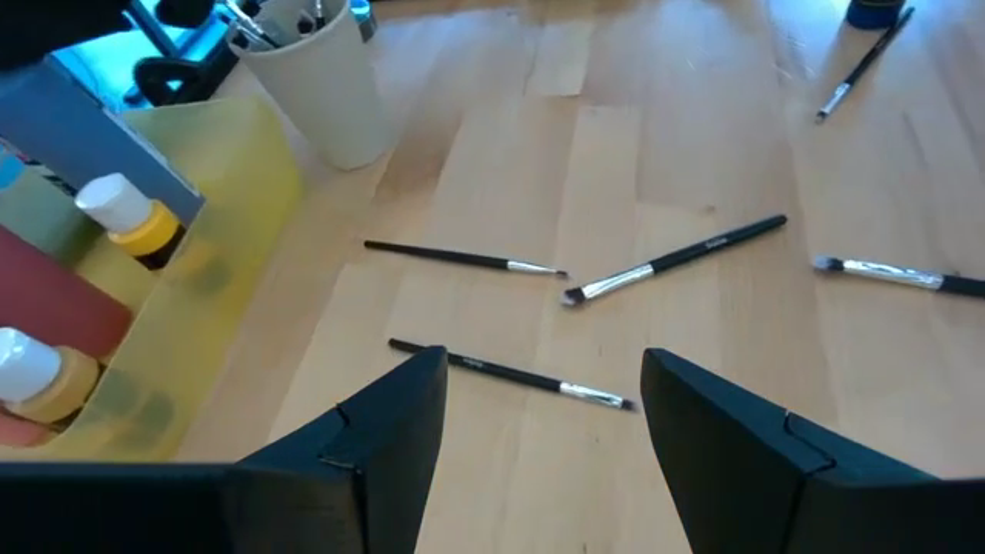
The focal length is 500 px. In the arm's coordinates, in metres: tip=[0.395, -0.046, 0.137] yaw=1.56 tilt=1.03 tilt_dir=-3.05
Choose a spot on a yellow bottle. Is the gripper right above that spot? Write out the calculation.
Yellow bottle: pixel (50, 376)
Going straight down, the gripper lands at: (575, 521)
Gap right in the image ≈ -0.227 m
Gap up in the image ≈ 0.051 m
Image right, in the arm's axes = (cos(yaw), sin(yaw)) = (cos(1.56), sin(1.56)) = (0.011, 1.000)
Image up, in the arm's axes = (-sin(yaw), cos(yaw)) = (-1.000, 0.011)
Move = gap right · image right + gap up · image up = -0.227 · (0.011, 1.000) + 0.051 · (-1.000, 0.011) = (-0.053, -0.226) m
Goal = tip + move = (0.395, -0.046) + (-0.053, -0.226) = (0.342, -0.272) m
Distance to move = √((-0.053)² + (-0.226)²) = 0.232 m
Lined up (within 0.02 m)? 0.232 ≥ 0.02, so no
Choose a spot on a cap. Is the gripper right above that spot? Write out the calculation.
Cap: pixel (111, 199)
Going straight down, the gripper lands at: (575, 521)
Gap right in the image ≈ -0.227 m
Gap up in the image ≈ 0.143 m
Image right, in the arm's axes = (cos(yaw), sin(yaw)) = (cos(1.56), sin(1.56)) = (0.011, 1.000)
Image up, in the arm's axes = (-sin(yaw), cos(yaw)) = (-1.000, 0.011)
Move = gap right · image right + gap up · image up = -0.227 · (0.011, 1.000) + 0.143 · (-1.000, 0.011) = (-0.145, -0.225) m
Goal = tip + move = (0.395, -0.046) + (-0.145, -0.225) = (0.250, -0.271) m
Distance to move = √((-0.145)² + (-0.225)²) = 0.268 m
Lined up (within 0.02 m)? 0.268 ≥ 0.02, so no
